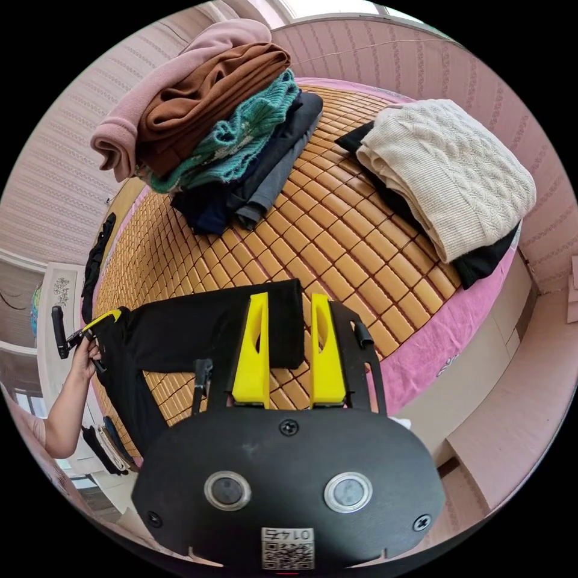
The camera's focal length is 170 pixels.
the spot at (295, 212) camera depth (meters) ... 0.228
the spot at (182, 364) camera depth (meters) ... 0.260
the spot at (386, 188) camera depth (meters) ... 0.183
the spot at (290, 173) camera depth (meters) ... 0.240
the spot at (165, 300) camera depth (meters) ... 0.297
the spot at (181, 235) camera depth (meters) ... 0.314
